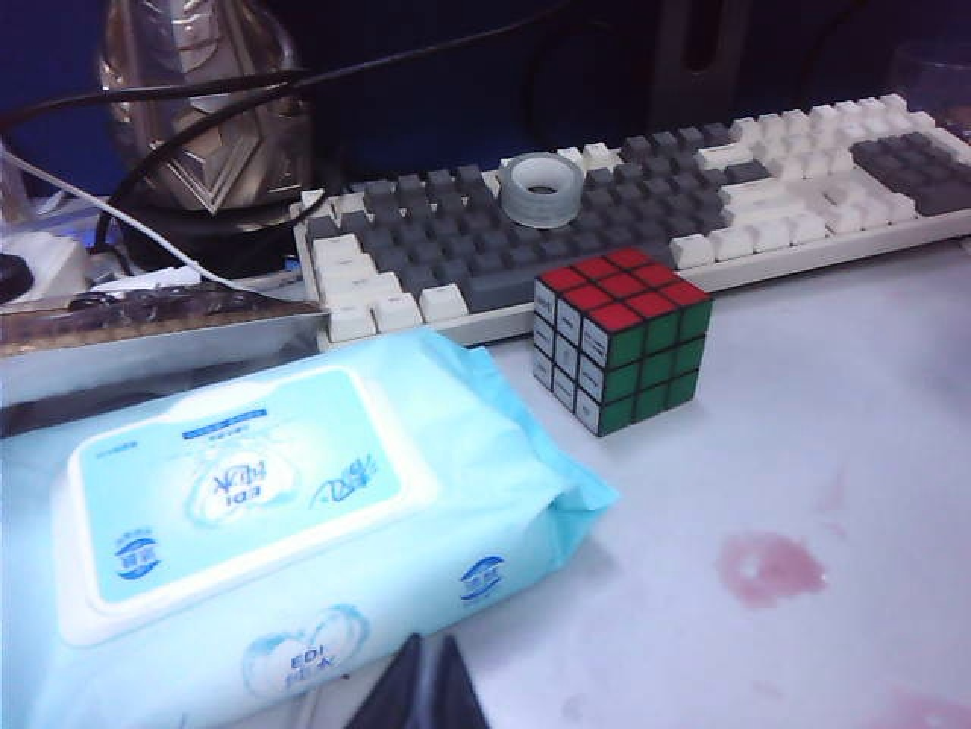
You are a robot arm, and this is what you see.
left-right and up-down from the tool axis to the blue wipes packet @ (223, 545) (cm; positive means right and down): (-7, 6)
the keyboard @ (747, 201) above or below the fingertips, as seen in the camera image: above
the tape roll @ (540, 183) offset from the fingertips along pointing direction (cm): 35
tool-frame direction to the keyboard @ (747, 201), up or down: down
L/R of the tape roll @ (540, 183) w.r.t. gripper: right
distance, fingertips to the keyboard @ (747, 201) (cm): 37
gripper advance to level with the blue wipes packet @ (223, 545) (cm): 8
